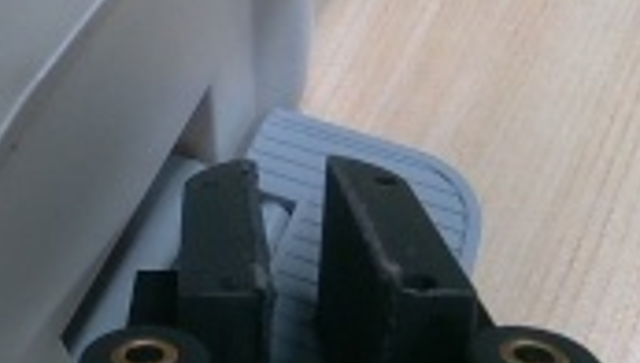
Camera-wise, the surface at 308,42 or the surface at 297,264, which is closer? Reply in plain English. Answer: The surface at 297,264 is nearer.
In terms of distance to the camera, which is greater: the surface at 412,338 or the surface at 216,187? Reply in plain English. Answer: Probably the surface at 216,187.
closer to camera: the surface at 527,272 or the surface at 516,64? Reply in plain English. Answer: The surface at 527,272 is nearer.
Estimate how far from the lens the surface at 271,20 is. Reply in plain English. Answer: Somewhere near 110 millimetres.
